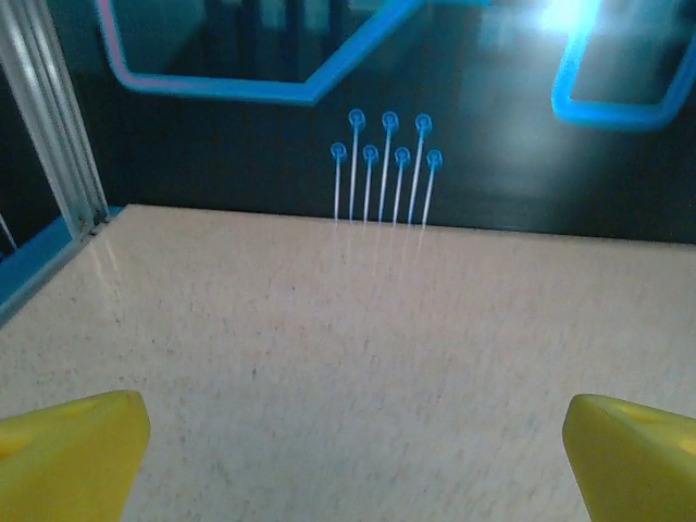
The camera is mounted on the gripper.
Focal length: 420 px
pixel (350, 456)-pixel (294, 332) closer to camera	Pixel (350, 456)
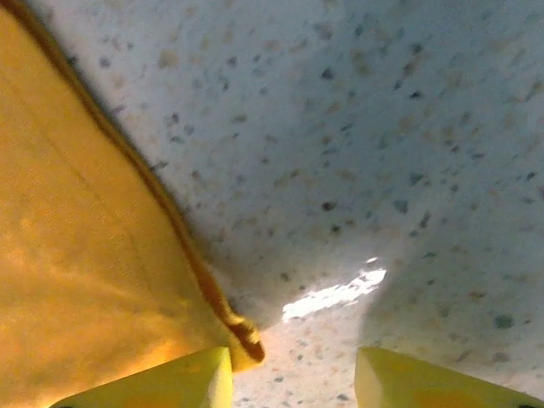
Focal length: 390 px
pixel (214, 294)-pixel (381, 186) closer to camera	Pixel (381, 186)
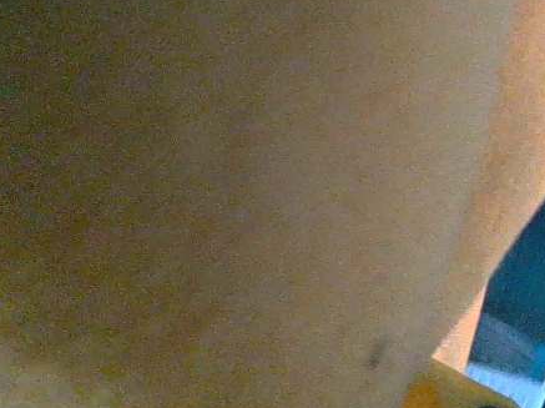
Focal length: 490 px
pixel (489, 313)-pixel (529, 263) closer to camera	Pixel (529, 263)
